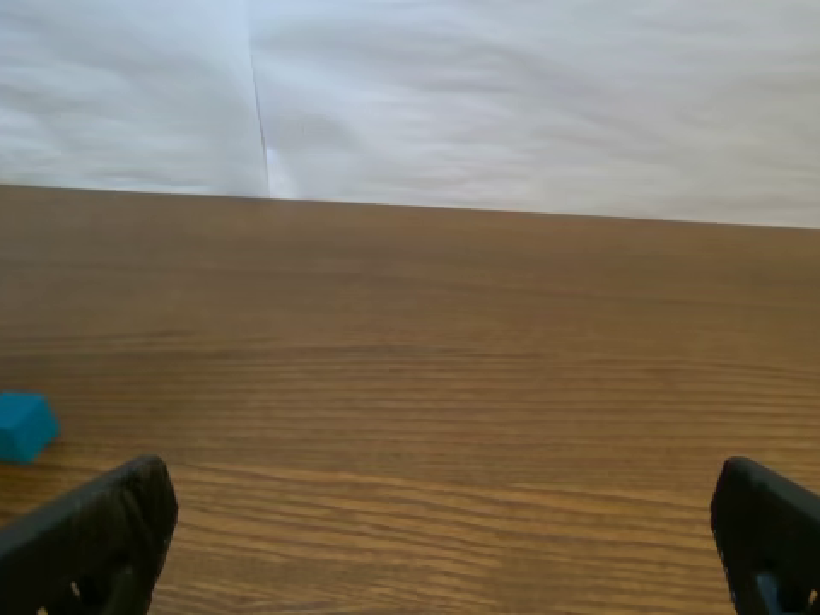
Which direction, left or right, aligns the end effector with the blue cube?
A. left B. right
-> A. left
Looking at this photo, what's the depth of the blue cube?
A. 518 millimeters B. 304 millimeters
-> B. 304 millimeters
